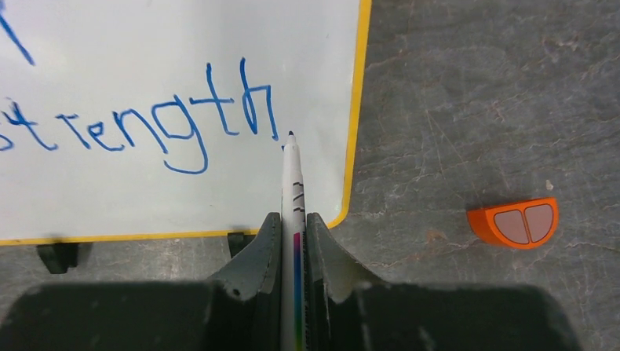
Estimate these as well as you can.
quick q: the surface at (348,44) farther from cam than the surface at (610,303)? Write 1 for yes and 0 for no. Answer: 0
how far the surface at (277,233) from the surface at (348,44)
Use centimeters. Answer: 12.1
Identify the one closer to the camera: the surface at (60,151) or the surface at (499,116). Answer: surface at (60,151)
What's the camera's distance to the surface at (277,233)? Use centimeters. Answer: 11.6
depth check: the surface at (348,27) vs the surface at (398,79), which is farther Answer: surface at (398,79)
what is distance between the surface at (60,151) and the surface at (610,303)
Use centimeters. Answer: 46.9
